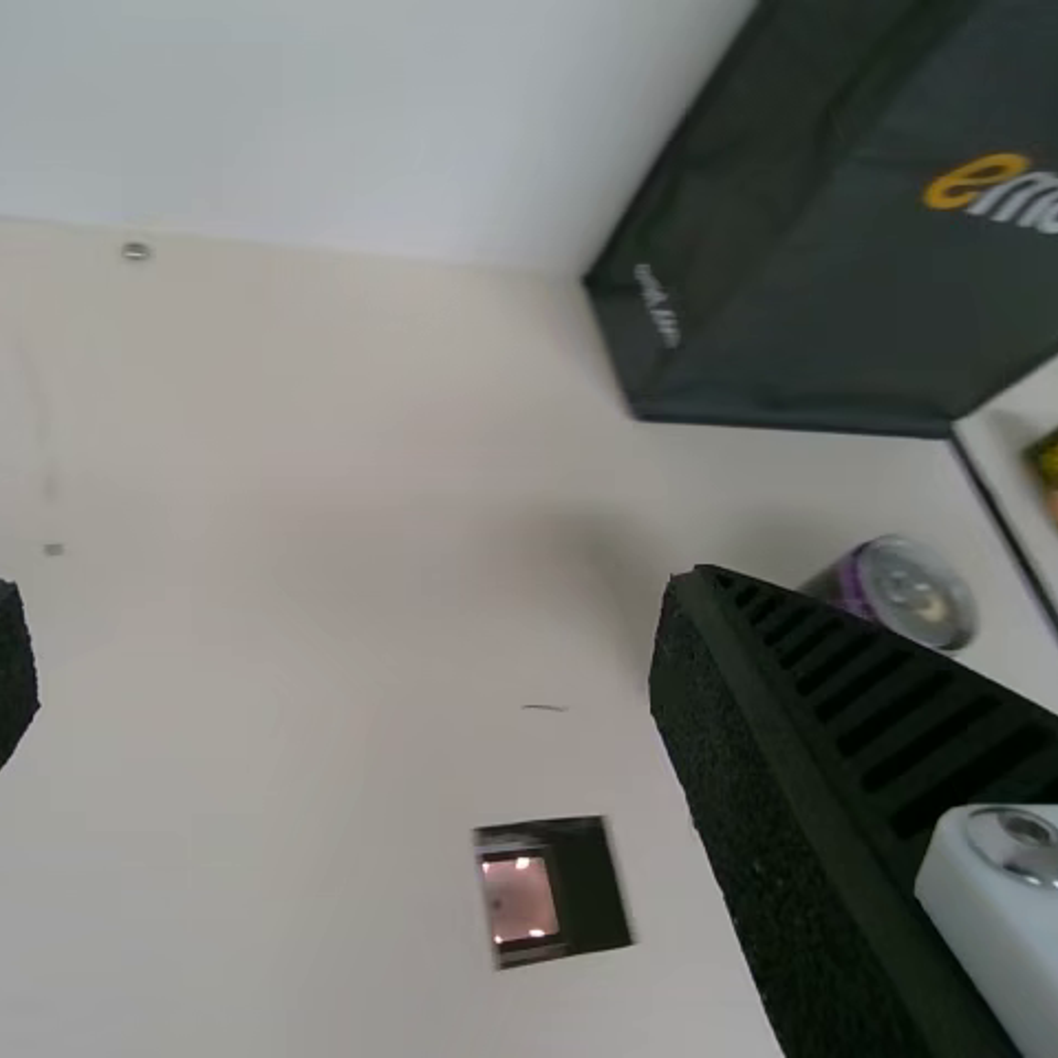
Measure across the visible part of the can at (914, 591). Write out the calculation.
Actual size ≈ 5.7 cm
Edges: (840, 558), (977, 619)
Apparent size = √((977 - 840)² + (619 - 558)²) = 150 px
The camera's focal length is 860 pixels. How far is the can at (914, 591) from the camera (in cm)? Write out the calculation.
Depth = focal length × actual size / apparent size = 860 × 5.7 / 150 = 32.7 cm
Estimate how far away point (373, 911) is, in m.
0.369
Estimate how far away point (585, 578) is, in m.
0.491
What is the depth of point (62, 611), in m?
0.396
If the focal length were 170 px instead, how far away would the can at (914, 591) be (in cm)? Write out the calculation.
Depth = focal length × actual size / apparent size = 170 × 5.7 / 150 = 6.5 cm
